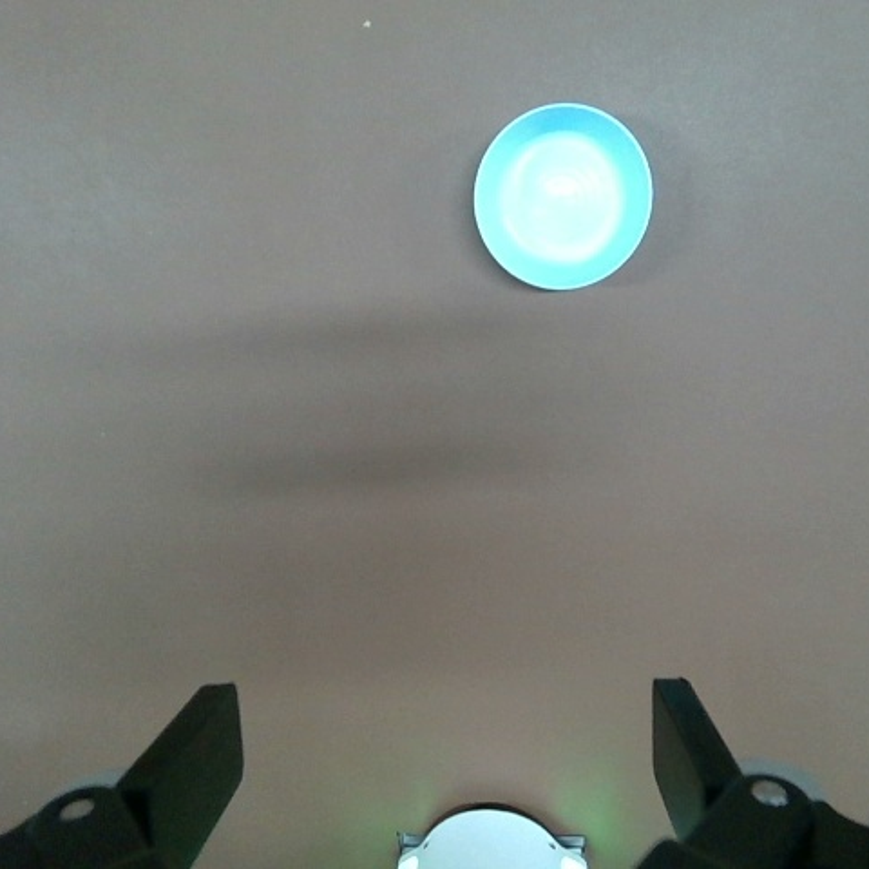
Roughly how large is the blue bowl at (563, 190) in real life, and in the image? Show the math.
Real span: about 12.4 cm
Edge pixels: (563, 104), (563, 288)
Span in pixels = 288 - 104 = 184 px
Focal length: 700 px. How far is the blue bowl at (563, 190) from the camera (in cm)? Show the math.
Distance from the camera = focal length * real span / span in pixels = 700 * 12.4 / 184 = 47.2 cm
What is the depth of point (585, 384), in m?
0.550
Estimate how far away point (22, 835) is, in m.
0.100
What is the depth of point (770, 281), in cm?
51.6
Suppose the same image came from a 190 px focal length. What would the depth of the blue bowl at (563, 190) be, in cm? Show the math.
Distance from the camera = focal length * real span / span in pixels = 190 * 12.4 / 184 = 12.8 cm
